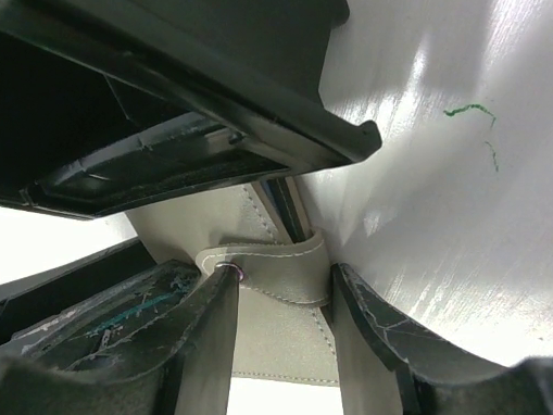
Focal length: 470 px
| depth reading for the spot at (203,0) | 76 mm |
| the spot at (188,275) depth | 176 mm |
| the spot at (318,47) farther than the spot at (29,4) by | 47 mm |
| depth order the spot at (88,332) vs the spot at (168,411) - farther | the spot at (88,332) |
